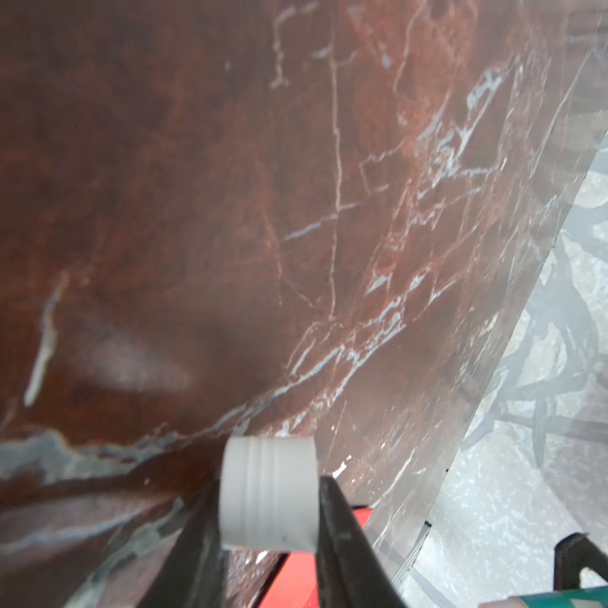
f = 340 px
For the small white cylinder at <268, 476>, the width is two centimetres.
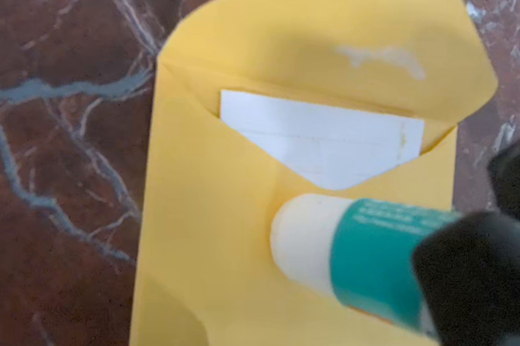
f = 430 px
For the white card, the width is two centimetres.
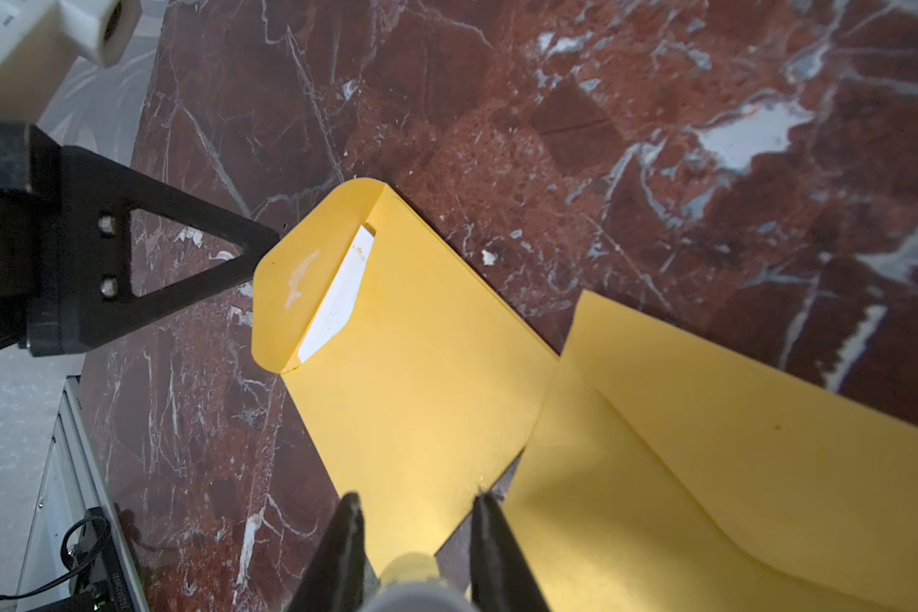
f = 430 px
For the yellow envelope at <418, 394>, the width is thirteen centimetres.
